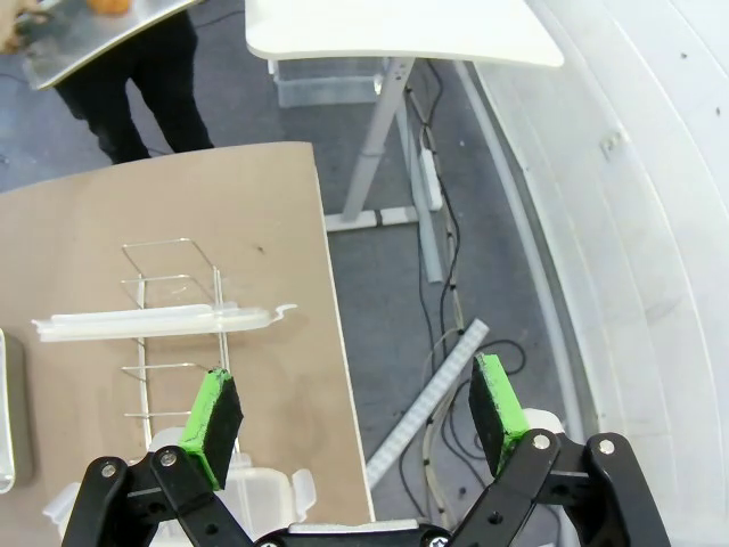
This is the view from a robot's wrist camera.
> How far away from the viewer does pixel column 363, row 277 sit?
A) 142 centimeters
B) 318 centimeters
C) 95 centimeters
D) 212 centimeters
A)
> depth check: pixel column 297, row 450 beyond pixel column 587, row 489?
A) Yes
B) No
A)
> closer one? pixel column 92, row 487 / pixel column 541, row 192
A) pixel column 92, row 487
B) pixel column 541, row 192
A)
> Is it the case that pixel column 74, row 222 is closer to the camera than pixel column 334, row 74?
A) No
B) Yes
B)
